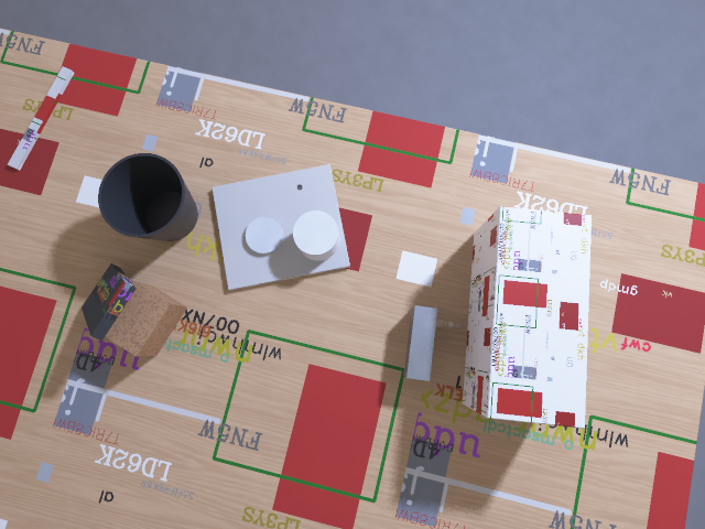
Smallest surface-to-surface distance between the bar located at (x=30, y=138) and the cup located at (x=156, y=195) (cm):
16 centimetres
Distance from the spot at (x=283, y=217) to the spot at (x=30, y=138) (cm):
32 centimetres
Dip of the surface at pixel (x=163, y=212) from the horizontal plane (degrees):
0 degrees
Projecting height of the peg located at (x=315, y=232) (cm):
4 centimetres
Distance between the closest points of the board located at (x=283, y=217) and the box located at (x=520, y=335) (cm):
14 centimetres
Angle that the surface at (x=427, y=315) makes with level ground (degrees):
0 degrees
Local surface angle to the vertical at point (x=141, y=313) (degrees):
90 degrees
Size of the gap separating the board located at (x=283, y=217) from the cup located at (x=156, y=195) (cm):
2 centimetres
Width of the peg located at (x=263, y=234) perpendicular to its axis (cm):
4 centimetres
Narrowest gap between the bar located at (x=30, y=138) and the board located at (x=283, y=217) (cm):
23 centimetres
